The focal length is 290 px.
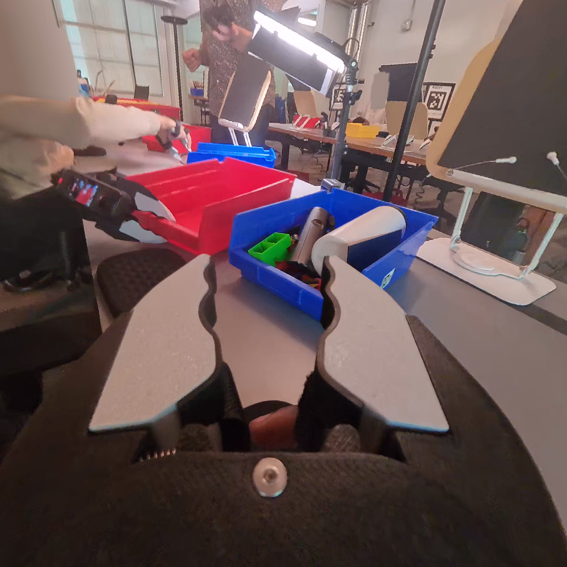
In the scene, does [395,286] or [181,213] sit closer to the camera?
[395,286]

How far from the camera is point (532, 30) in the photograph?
0.470m

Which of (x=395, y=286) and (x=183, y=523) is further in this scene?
(x=395, y=286)

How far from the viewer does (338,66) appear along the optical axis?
79.1 cm

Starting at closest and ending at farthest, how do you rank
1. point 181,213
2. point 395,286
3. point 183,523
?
1. point 183,523
2. point 395,286
3. point 181,213

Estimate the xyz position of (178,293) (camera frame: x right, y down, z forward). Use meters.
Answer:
(-0.036, 0.003, 0.099)

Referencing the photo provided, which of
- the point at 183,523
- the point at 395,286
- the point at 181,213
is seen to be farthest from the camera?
the point at 181,213

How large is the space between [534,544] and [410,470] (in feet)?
0.064

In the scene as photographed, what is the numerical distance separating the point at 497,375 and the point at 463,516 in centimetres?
38.7

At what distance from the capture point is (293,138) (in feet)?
9.675

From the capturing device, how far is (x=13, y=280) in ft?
4.590

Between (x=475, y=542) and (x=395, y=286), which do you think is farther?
(x=395, y=286)

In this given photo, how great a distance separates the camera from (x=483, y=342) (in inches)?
15.93

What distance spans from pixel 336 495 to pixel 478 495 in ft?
0.087

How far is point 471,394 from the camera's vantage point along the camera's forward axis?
7.1 cm

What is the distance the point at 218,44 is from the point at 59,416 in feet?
5.943

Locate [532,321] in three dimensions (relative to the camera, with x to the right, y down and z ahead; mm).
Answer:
(374, 56, 459)

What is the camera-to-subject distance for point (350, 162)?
2522 millimetres

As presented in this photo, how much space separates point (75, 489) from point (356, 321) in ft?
0.248

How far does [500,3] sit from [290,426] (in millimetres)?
5607

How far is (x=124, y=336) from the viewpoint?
0.081m

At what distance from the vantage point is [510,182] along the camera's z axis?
0.489m

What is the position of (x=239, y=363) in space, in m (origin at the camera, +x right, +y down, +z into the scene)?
(-0.050, 0.089, 0.325)
